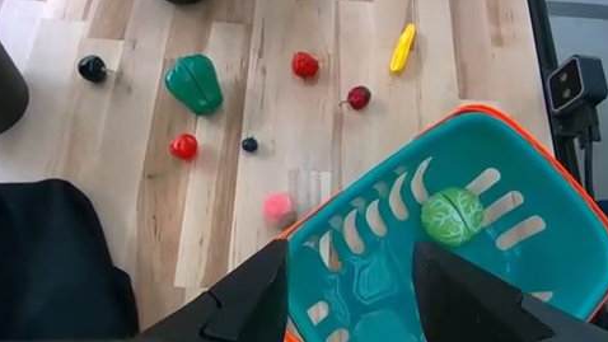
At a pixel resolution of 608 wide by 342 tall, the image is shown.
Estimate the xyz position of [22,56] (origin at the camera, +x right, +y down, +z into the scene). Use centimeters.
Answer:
(-28.6, -11.6, 43.3)

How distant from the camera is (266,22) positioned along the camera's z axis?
1.506ft

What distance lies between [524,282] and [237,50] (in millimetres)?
360

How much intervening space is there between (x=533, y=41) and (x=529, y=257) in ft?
0.84

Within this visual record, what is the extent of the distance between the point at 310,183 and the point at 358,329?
0.14 meters

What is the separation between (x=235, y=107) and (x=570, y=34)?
5.348 ft

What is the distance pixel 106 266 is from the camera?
33.8 cm

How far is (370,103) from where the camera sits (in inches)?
16.73

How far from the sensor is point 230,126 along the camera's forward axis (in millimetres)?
411

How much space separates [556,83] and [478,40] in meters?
0.10

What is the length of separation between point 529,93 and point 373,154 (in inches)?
7.47

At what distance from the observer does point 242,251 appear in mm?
366

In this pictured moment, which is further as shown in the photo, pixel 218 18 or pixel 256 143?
pixel 218 18

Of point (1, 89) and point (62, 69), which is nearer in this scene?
point (1, 89)

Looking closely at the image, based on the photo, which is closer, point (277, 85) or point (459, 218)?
point (459, 218)

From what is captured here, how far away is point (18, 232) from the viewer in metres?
0.35

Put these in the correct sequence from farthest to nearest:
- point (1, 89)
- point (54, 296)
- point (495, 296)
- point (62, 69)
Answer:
point (62, 69), point (1, 89), point (54, 296), point (495, 296)

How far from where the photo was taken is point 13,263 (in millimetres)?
335

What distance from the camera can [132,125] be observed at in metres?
0.41

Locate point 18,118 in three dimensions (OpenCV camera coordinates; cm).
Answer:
(-27.2, -4.9, 40.4)

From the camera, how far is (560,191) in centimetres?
30.8

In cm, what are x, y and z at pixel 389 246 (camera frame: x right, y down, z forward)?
(7.8, 6.8, 36.9)

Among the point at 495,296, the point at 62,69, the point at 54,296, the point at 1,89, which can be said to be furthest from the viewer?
the point at 62,69
